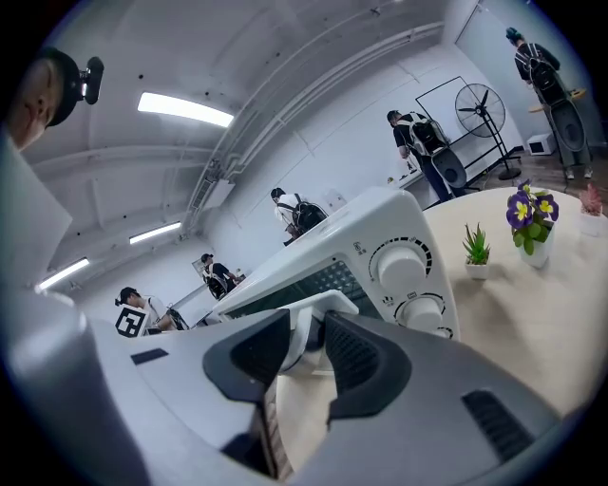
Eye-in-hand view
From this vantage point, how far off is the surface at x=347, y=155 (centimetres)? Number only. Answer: 225.1
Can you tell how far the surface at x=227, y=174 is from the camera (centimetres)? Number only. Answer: 258.1
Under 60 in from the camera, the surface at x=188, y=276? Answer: nope
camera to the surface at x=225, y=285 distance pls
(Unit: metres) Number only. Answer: 2.138
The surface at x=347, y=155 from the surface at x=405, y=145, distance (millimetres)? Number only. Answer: 1118
